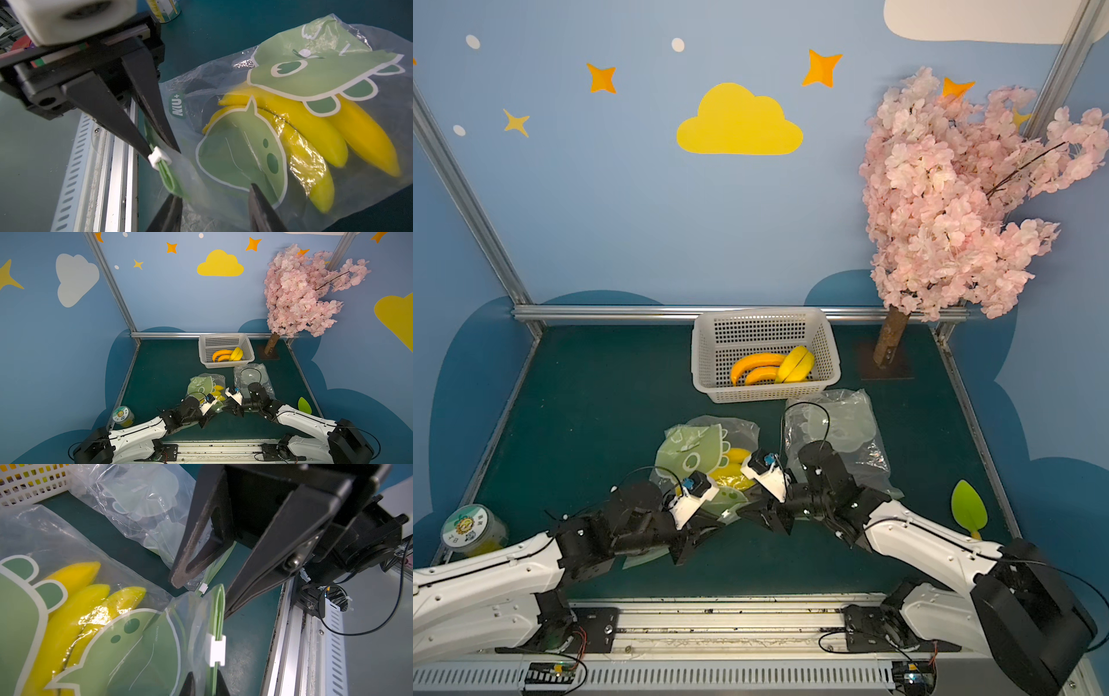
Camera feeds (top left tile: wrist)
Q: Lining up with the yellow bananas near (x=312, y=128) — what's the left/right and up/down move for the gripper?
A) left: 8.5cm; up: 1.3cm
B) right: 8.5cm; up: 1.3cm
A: B) right: 8.5cm; up: 1.3cm
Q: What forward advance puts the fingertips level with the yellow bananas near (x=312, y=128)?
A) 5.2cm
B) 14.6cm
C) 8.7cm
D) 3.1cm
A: A) 5.2cm
